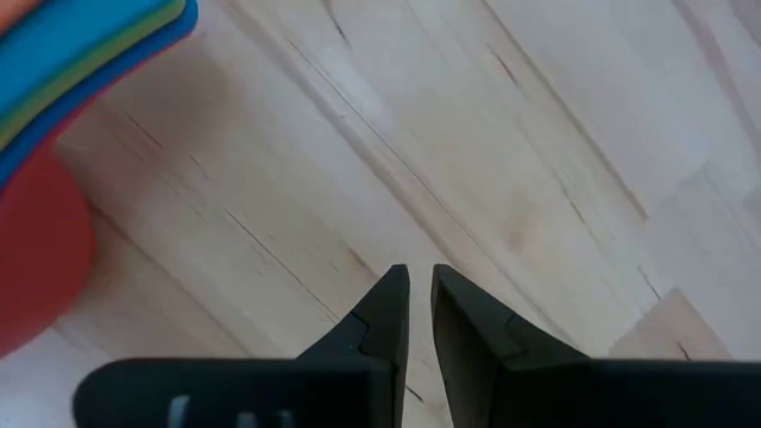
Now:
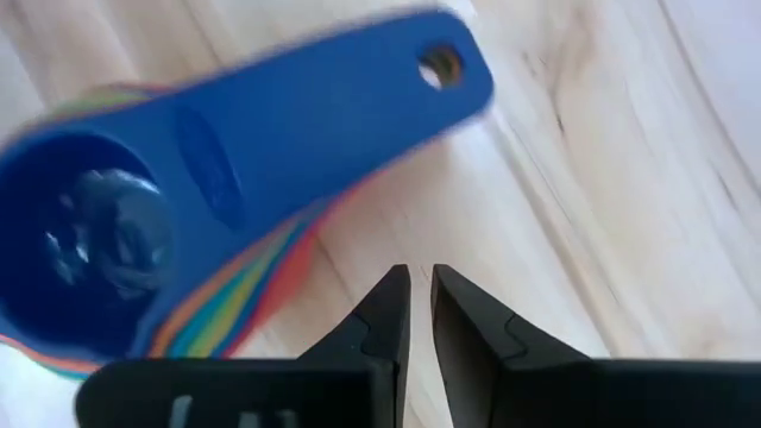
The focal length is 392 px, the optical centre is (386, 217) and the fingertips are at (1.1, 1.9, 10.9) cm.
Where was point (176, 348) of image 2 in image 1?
out of view
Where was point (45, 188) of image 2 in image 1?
out of view
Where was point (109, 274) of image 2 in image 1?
out of view
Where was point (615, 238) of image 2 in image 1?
[424, 143]
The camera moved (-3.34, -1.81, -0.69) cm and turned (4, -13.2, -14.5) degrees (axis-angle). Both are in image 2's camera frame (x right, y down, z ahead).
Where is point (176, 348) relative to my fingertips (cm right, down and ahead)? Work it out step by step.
Same point in image 1: out of view, so can't triangulate
Depth by eye ≈ 9.4 cm
Right of the camera = (x - centre x) · depth / focal length = (176 - 386) · 9.4 / 392 = -5.0 cm
Down from the camera = (y - centre y) · depth / focal length = (348 - 217) · 9.4 / 392 = 3.1 cm
Offset = (right, down, depth) - fingertips = (-5.0, 3.1, 9.4) - (1.1, 1.9, 10.9) = (-6.1, 1.2, -1.5) cm
Would the fingertips close on that exact spot? no
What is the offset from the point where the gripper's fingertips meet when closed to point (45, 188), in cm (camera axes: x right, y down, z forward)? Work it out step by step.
Same point in image 1: out of view, so can't triangulate
Depth by eye ≈ 9.5 cm
Right of the camera = (x - centre x) · depth / focal length = (45 - 386) · 9.5 / 392 = -8.3 cm
Down from the camera = (y - centre y) · depth / focal length = (188 - 217) · 9.5 / 392 = -0.7 cm
Offset = (right, down, depth) - fingertips = (-8.3, -0.7, 9.5) - (1.1, 1.9, 10.9) = (-9.4, -2.6, -1.4) cm
Would the fingertips close on that exact spot? no
